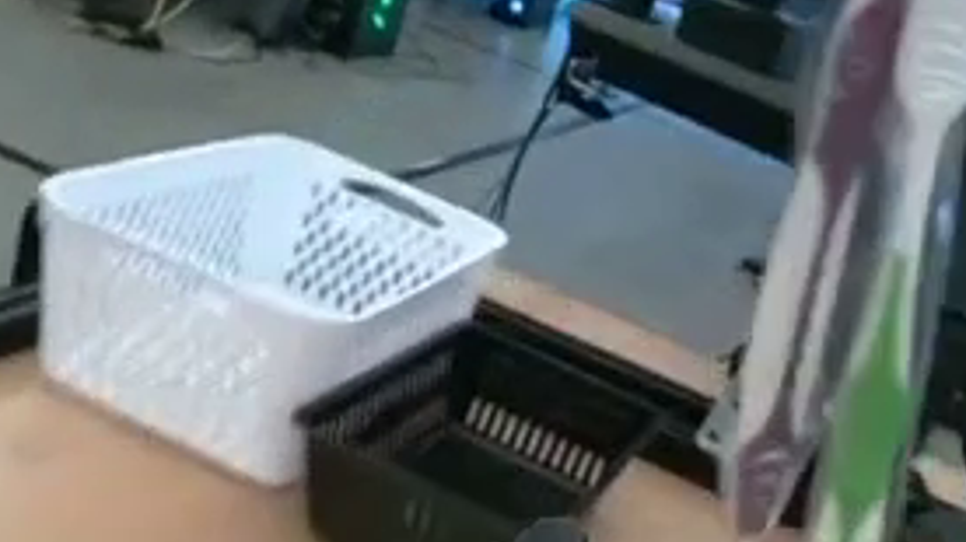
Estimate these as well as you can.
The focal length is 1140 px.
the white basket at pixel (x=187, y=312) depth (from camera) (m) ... 0.441
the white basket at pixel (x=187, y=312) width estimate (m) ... 0.146
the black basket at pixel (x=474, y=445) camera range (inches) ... 21.8
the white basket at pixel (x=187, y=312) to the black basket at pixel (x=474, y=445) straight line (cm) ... 16.0
